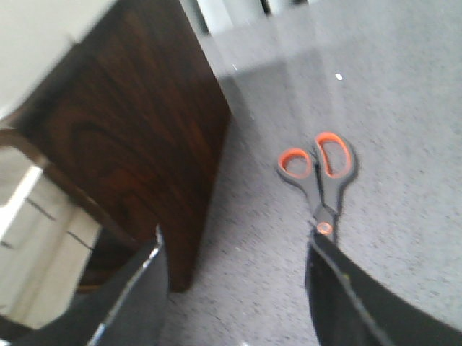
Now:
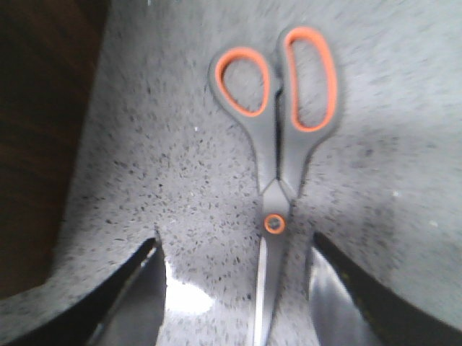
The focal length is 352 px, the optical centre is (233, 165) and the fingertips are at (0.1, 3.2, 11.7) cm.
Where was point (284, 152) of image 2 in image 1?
[325, 192]
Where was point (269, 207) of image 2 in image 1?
[319, 220]
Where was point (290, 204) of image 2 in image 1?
[334, 218]
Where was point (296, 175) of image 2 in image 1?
[334, 201]
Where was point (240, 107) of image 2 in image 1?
[295, 175]
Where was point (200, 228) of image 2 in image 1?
[279, 244]
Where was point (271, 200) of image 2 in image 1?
[320, 215]
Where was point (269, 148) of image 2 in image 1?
[315, 190]
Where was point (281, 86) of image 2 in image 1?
[317, 162]
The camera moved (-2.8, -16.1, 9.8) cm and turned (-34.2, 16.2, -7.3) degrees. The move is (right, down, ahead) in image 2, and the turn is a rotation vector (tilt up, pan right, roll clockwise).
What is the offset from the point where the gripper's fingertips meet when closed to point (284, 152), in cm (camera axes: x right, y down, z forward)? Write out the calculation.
In image 1: (325, 192)
Lens distortion: small
Without the rotation = (325, 192) rotated by (34.2, -16.2, 7.3) degrees = (236, -28)
Parallax in y = -28 - 152 = -180 px
Pixels from centre = -28 - 165 = -193 px
Depth = (focal length · move down - pixels from centre · move ahead) / parallax = (352 · (-16.1) - (-193) · 9.8) / (-180) = (-5667.2 - (-1891.4)) / (-180) = -3775.8 / (-180) = 21.0 cm
Right of the camera = (x - centre x) · depth / focal length = (284 - 233) · 21.0 / 352 = 3.0 cm
Down from the camera = (y - centre y) · depth / focal length = (152 - 165) · 21.0 / 352 = -0.8 cm
Offset = (right, down, depth) - fingertips = (3.0, -0.8, 21.0) - (0.1, 3.2, 11.7) = (2.9, -4.0, 9.3) cm
If I closed now, would that point be between the fingertips? no
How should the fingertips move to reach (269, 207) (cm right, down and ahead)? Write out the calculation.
In image 1: (319, 220)
Lens distortion: small
Without the rotation = (319, 220) rotated by (34.2, -16.2, 7.3) degrees = (224, 4)
Parallax in y = 4 - 207 = -203 px
Pixels from centre = 4 - 165 = -161 px
Depth = (focal length · move down - pixels from centre · move ahead) / parallax = (352 · (-16.1) - (-161) · 9.8) / (-203) = (-5667.2 - (-1577.8)) / (-203) = -4089.4 / (-203) = 20.1 cm
Right of the camera = (x - centre x) · depth / focal length = (269 - 233) · 20.1 / 352 = 2.1 cm
Down from the camera = (y - centre y) · depth / focal length = (207 - 165) · 20.1 / 352 = 2.4 cm
Offset = (right, down, depth) - fingertips = (2.1, 2.4, 20.1) - (0.1, 3.2, 11.7) = (2.0, -0.8, 8.4) cm
If I closed now, would that point be between the fingertips? no
